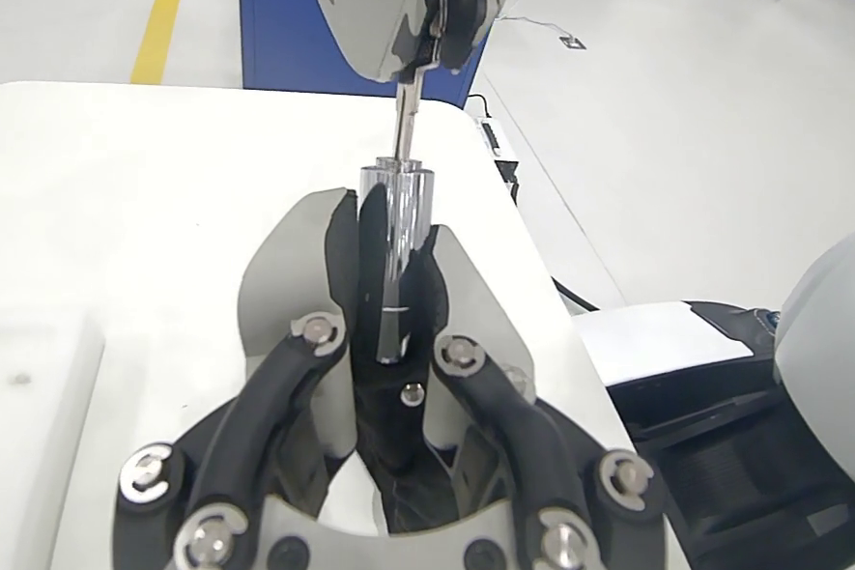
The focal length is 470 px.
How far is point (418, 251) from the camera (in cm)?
11.2
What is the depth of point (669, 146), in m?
2.018
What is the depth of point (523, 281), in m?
0.457
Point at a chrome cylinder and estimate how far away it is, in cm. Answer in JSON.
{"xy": [405, 183], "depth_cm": 12.1}
